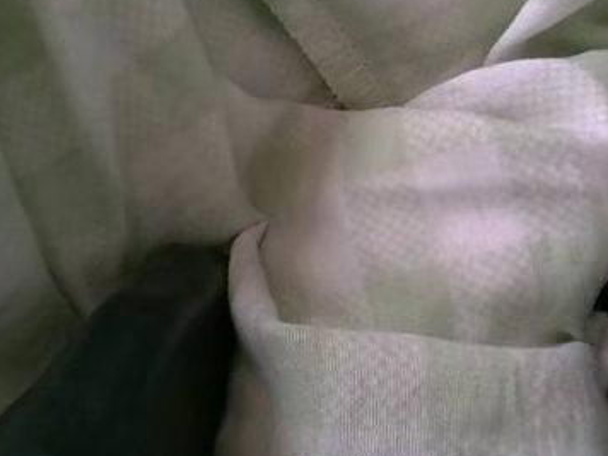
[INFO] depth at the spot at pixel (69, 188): 0.088 m
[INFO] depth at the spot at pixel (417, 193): 0.083 m
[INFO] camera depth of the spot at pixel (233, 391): 0.085 m
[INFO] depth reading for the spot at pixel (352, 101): 0.102 m
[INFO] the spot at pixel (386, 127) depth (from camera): 0.090 m
